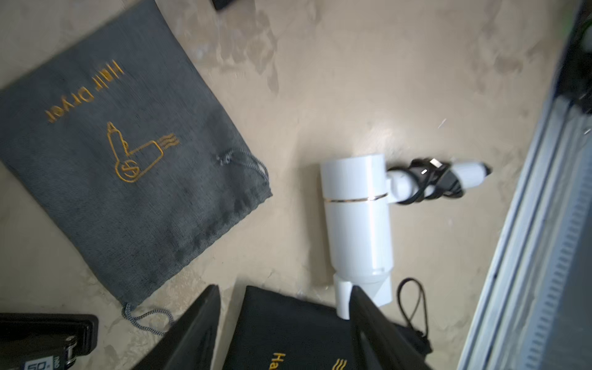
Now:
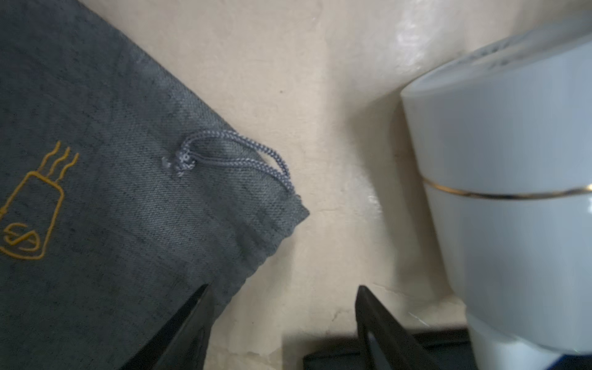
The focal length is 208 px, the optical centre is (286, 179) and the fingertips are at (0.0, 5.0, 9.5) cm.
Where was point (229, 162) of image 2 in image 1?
[246, 164]
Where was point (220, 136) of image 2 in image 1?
[246, 153]
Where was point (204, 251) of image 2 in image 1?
[214, 207]
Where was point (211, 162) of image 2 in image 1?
[238, 162]
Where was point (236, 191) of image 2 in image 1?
[245, 176]
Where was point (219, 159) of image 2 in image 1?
[242, 162]
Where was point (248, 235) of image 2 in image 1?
[242, 200]
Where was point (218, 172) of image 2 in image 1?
[239, 167]
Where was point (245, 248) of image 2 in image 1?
[238, 206]
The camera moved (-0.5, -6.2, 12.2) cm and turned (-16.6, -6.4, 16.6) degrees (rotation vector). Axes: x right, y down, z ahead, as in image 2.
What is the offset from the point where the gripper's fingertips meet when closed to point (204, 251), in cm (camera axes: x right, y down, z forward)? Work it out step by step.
Match in image 1: (214, 207)
Lens distortion: small
With the camera's turn undone = (214, 207) rotated by (16.6, 6.4, -16.6) degrees = (241, 163)
Shift in y = 163 - 251 = -88 px
Pixels from centre = 163 - 179 = -16 px
Depth = (focal length * move down - pixels from centre * move ahead) / shift = (208 * (-6.2) - (-16) * 12.2) / (-88) = (-1289.6 - (-195.2)) / (-88) = -1094.4 / (-88) = 12.4 cm
Right of the camera: about -4.9 cm
Down from the camera: about 4.0 cm
From the fingertips = (right, down, depth) - fingertips = (-4.9, 4.0, 12.4) - (0.0, 5.0, 9.5) = (-4.9, -1.0, 2.9) cm
Is that point where the fingertips would close? no
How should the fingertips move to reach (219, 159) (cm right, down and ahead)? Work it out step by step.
Match in image 1: (242, 162)
Lens distortion: small
With the camera's turn undone = (242, 162) rotated by (16.6, 6.4, -16.6) degrees = (252, 111)
Shift in y = 111 - 159 = -48 px
Pixels from centre = 111 - 179 = -68 px
Depth = (focal length * move down - pixels from centre * move ahead) / shift = (208 * (-6.2) - (-68) * 12.2) / (-48) = (-1289.6 - (-829.6)) / (-48) = -460 / (-48) = 9.6 cm
Right of the camera = (x - centre x) * depth / focal length = (219 - 286) * 9.6 / 208 = -3.1 cm
Down from the camera = (y - centre y) * depth / focal length = (159 - 179) * 9.6 / 208 = -0.9 cm
From the fingertips = (right, down, depth) - fingertips = (-3.1, -0.9, 9.6) - (0.0, 5.0, 9.5) = (-3.1, -5.9, 0.1) cm
Is that point where the fingertips would close? no
